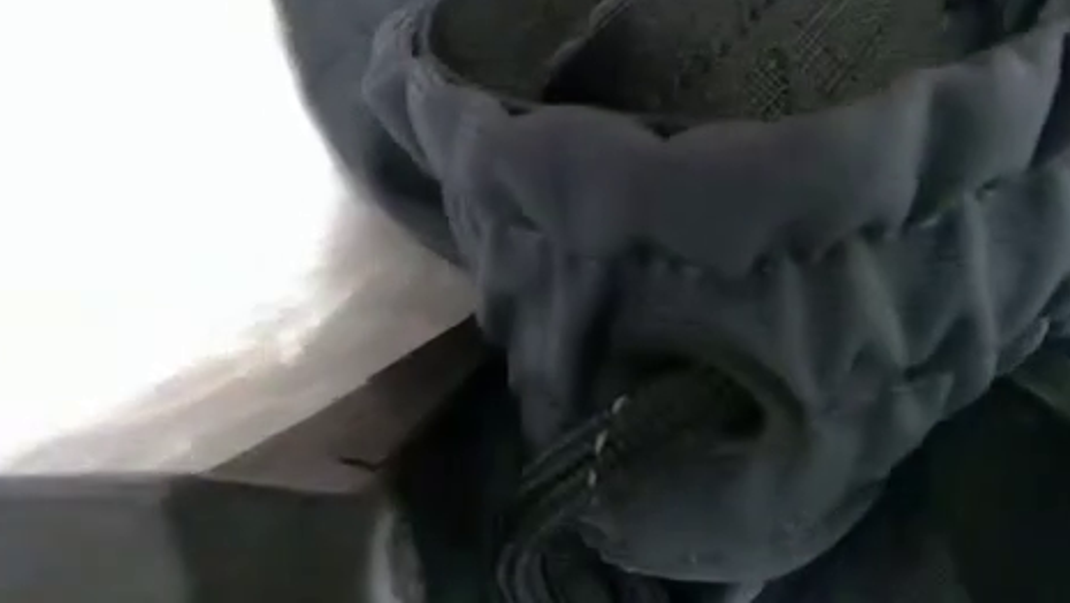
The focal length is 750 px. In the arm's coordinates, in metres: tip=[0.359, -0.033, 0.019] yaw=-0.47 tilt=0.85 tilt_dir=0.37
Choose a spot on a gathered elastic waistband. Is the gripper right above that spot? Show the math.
Gathered elastic waistband: at (818, 212)
Spot straight below the gripper: (708, 326)
Gap right in the image: about -0.025 m (measured parallel to the ground, though from here the point appears right of the landing spot)
Gap up in the image: about 0.007 m
Image right, in the arm's axes = (cos(yaw), sin(yaw)) = (cos(-0.47), sin(-0.47)) = (0.892, -0.453)
Image up, in the arm's axes = (-sin(yaw), cos(yaw)) = (0.453, 0.892)
Move = gap right * image right + gap up * image up = -0.025 * (0.892, -0.453) + 0.007 * (0.453, 0.892) = (-0.019, 0.018) m
New position = tip + move = (0.359, -0.033) + (-0.019, 0.018) = (0.340, -0.015) m
Length of the move = sqrt((-0.019)^2 + 0.018^2) = 0.026 m
Lined up (within 0.02 m)? 0.026 >= 0.02, so no
